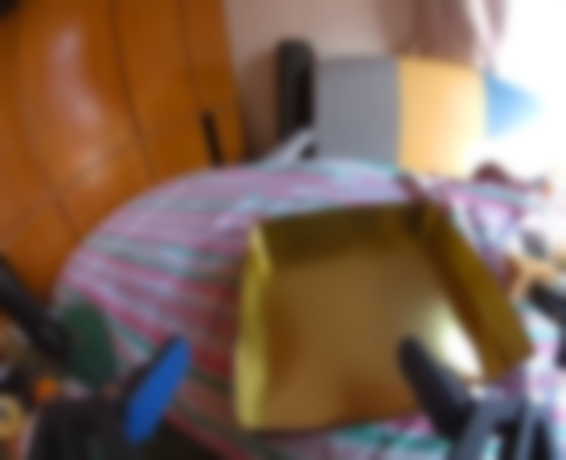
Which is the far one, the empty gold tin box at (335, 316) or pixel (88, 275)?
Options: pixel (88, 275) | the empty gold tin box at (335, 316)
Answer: pixel (88, 275)
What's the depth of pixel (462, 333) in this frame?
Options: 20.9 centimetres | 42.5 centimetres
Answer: 20.9 centimetres
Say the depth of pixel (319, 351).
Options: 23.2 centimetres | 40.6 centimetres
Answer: 23.2 centimetres
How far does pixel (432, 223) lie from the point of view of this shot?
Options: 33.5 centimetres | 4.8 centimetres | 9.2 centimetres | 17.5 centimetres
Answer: 33.5 centimetres
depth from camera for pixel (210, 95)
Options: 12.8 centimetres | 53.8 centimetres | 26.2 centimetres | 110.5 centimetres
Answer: 110.5 centimetres
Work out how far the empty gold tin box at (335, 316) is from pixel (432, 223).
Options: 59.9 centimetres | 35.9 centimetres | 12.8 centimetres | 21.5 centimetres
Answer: 21.5 centimetres
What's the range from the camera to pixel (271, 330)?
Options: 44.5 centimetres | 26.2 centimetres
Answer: 26.2 centimetres
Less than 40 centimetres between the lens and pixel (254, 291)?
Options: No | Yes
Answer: Yes
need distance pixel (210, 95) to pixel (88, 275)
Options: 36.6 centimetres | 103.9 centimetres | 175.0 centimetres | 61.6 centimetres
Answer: 103.9 centimetres
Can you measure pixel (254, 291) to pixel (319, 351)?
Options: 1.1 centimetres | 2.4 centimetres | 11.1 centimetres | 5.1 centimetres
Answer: 11.1 centimetres
